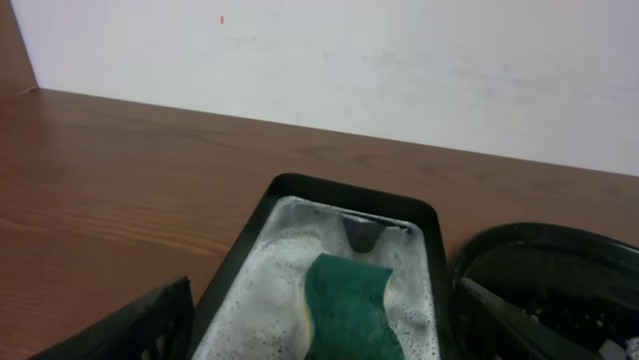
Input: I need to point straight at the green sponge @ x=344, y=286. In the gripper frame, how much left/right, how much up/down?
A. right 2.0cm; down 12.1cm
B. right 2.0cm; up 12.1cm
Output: A. right 2.0cm; down 12.1cm
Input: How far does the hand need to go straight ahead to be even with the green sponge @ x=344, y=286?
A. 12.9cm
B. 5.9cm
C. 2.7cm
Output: A. 12.9cm
